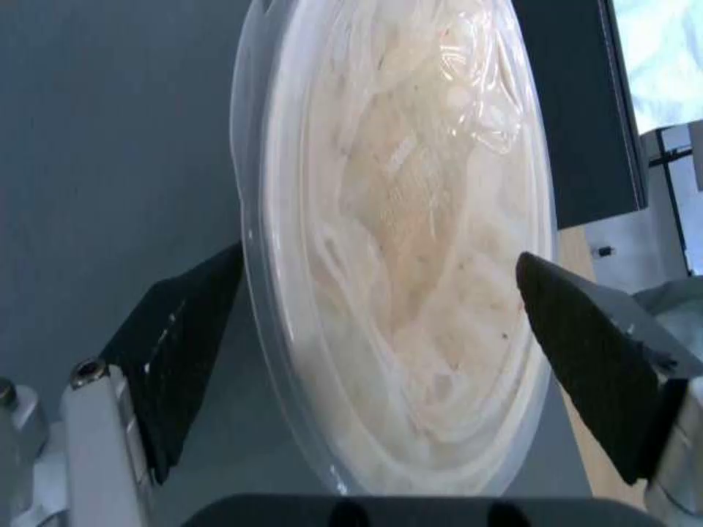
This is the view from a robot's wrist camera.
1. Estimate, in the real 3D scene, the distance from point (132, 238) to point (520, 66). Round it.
8 inches
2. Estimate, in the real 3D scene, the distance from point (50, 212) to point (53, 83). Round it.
1 inch
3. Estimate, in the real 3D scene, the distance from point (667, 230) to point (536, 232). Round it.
108 inches
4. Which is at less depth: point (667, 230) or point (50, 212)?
Point (50, 212)
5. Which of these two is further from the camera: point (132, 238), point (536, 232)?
Point (536, 232)
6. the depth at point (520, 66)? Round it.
7 inches
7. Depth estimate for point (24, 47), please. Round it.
4 inches
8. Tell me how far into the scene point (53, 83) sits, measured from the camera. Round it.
4 inches
